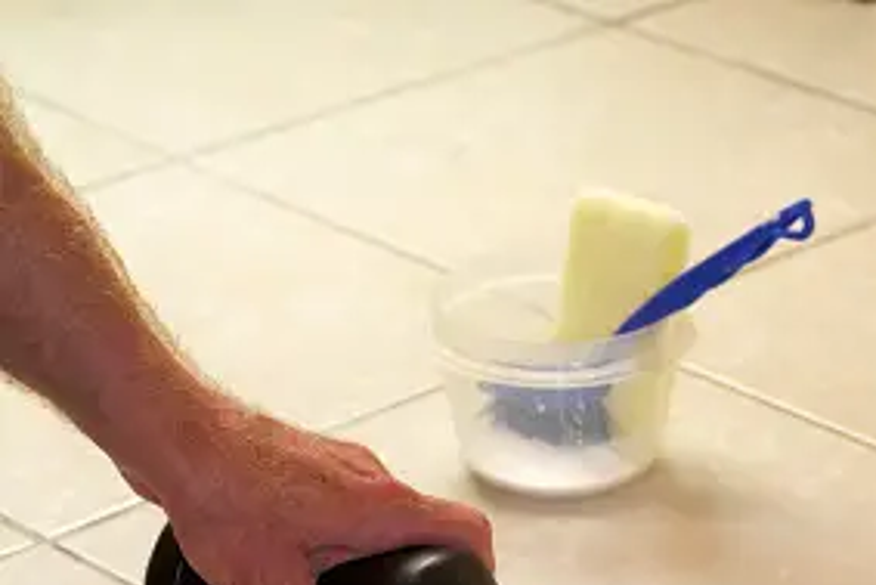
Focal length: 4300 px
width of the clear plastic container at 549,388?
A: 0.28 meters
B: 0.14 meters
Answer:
B: 0.14 meters
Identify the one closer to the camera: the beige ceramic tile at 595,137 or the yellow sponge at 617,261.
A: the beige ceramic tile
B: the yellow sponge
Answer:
B: the yellow sponge
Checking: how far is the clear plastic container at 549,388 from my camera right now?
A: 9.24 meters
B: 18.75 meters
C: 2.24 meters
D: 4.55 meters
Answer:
C: 2.24 meters
